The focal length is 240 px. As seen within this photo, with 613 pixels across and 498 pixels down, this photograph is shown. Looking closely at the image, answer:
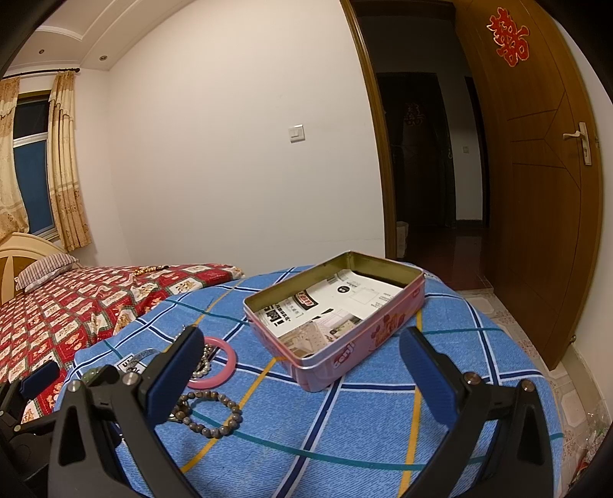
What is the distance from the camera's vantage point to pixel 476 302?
1.162 meters

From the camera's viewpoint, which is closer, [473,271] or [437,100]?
[473,271]

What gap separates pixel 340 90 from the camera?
1.054m

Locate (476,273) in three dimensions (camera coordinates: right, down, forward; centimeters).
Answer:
(140.6, 9.6, 148.3)

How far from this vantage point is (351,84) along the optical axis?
3.357 feet

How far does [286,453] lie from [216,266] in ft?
2.083

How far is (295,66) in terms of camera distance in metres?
1.045

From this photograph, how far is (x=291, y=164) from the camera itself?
4.269 ft

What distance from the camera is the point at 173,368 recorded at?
72 millimetres

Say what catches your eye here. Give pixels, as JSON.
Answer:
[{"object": "dark bead bracelet", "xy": [215, 416]}, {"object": "open wooden door", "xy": [536, 192]}]

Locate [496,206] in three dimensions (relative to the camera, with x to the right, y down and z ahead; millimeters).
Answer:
(1298, -362, 1111)

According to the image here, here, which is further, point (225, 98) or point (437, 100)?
point (437, 100)

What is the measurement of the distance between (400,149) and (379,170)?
5.476 ft

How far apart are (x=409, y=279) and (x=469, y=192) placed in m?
3.010

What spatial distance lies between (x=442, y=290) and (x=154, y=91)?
2242mm

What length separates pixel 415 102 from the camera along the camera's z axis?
210.9 centimetres

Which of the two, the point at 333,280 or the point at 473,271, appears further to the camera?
the point at 473,271

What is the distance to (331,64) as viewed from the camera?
0.993 meters
